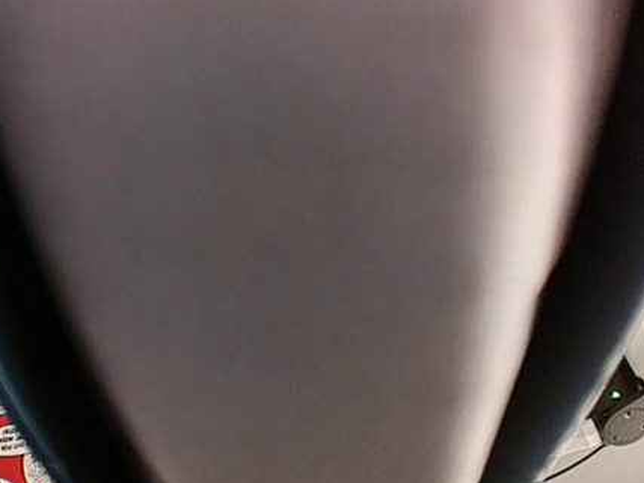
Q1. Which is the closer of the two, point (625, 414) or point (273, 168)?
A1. point (273, 168)

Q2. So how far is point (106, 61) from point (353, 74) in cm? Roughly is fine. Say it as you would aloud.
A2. two centimetres

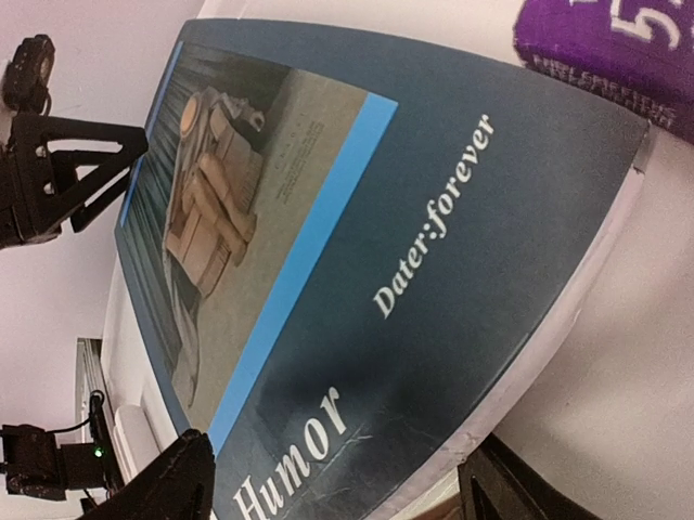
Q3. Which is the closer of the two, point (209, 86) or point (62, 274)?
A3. point (209, 86)

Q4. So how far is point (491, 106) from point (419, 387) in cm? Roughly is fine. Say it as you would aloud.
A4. six centimetres

